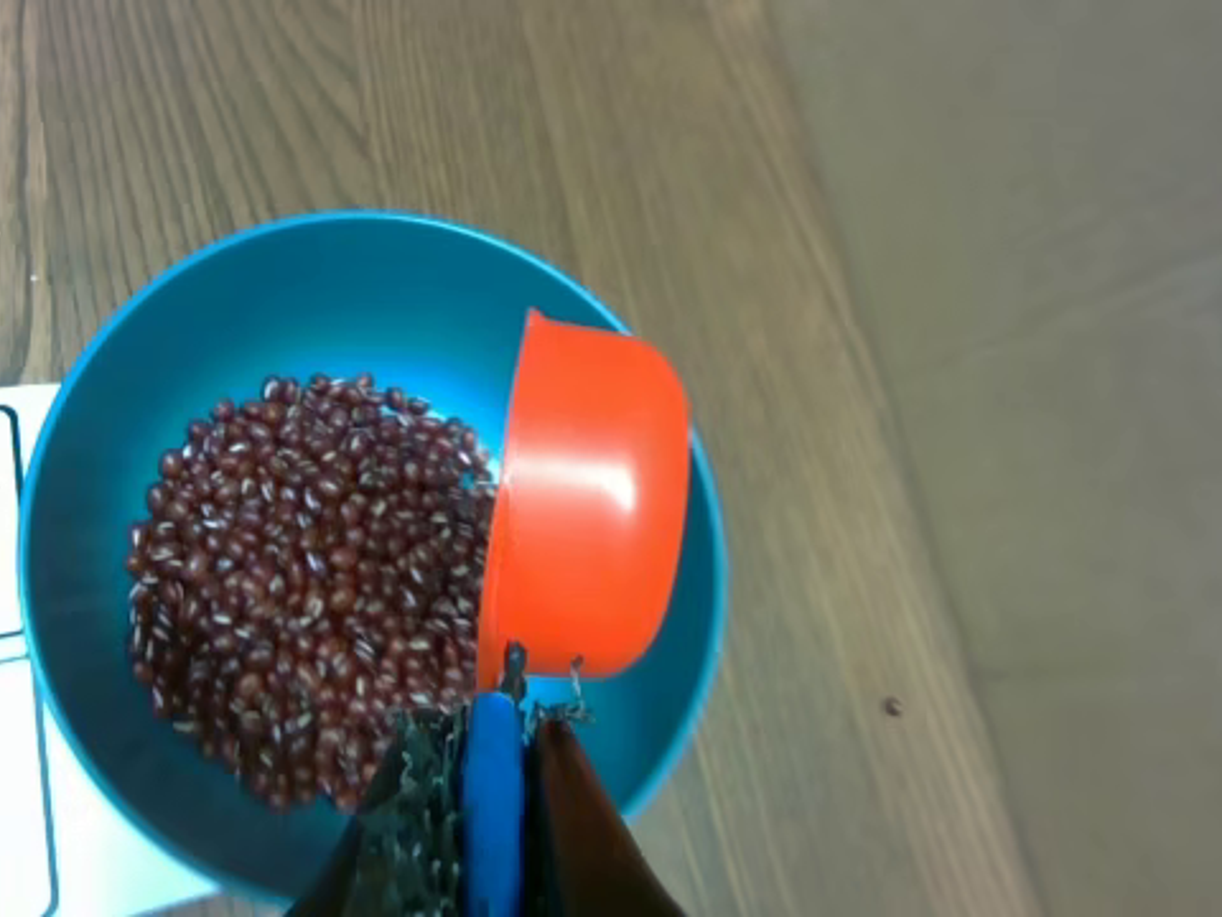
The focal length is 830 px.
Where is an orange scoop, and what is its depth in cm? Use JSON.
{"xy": [584, 543], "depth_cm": 12.1}
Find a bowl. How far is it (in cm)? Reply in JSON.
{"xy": [385, 294], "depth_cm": 23.9}
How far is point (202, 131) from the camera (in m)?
0.32
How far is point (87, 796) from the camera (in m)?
0.22
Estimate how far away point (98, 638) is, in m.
0.20
